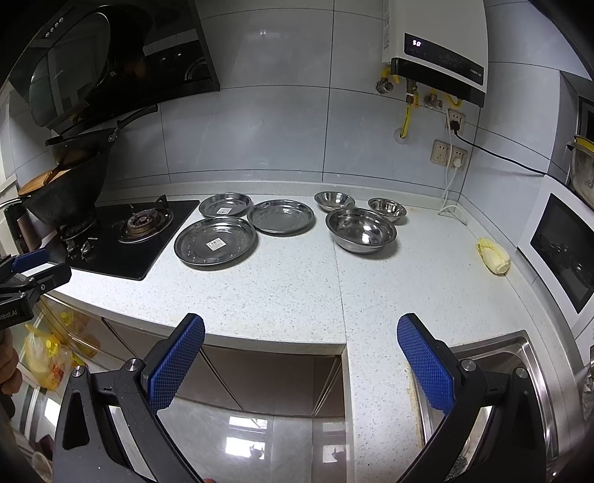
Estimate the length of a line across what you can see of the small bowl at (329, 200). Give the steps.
Actual size ≈ 10.1 cm
Edge pixels: (317, 203), (351, 197)
Apparent size = sqrt((351 - 317)^2 + (203 - 197)^2) = 35 px
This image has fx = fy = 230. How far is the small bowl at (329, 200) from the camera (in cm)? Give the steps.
Distance = focal length * actual size / apparent size = 230 * 10.1 / 35 = 66.4 cm
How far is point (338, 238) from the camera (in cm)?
49.5
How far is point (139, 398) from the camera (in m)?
0.05
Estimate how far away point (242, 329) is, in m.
0.33
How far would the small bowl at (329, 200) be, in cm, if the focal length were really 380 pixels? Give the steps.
Distance = focal length * actual size / apparent size = 380 * 10.1 / 35 = 109.7 cm
